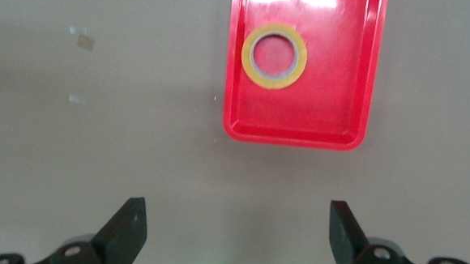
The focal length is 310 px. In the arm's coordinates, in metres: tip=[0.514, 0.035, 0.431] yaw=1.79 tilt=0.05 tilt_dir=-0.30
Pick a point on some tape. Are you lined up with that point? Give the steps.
Tape: at (271, 82)
Going straight down, the gripper lands at: (258, 88)
Gap right in the image ≈ 0.022 m
Gap up in the image ≈ 0.020 m
Image right, in the arm's axes = (cos(yaw), sin(yaw)) = (cos(1.79), sin(1.79)) = (-0.217, 0.976)
Image up, in the arm's axes = (-sin(yaw), cos(yaw)) = (-0.976, -0.217)
Move = gap right × image right + gap up × image up = 0.022 × (-0.217, 0.976) + 0.020 × (-0.976, -0.217) = (-0.024, 0.017) m
Goal = tip + move = (0.514, 0.035) + (-0.024, 0.017) = (0.490, 0.052) m
Length of the move = √((-0.024)² + 0.017²) = 0.029 m
Lined up (within 0.02 m)? 0.029 ≥ 0.02, so no
